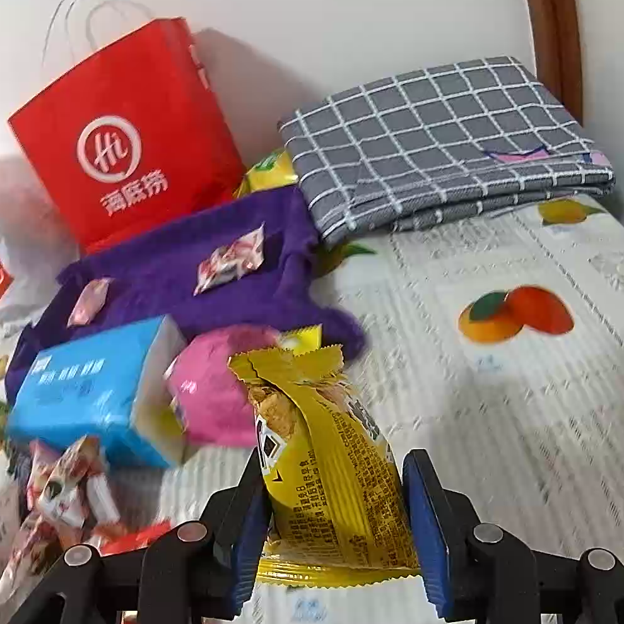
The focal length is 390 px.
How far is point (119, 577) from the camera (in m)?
0.063
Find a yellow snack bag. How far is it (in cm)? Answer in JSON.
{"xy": [334, 487], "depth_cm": 9.8}
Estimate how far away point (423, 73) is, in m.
0.379
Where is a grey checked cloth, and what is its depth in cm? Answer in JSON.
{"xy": [450, 142], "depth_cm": 36.3}
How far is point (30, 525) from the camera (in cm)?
18.6
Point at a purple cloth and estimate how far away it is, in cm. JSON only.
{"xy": [151, 267], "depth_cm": 41.3}
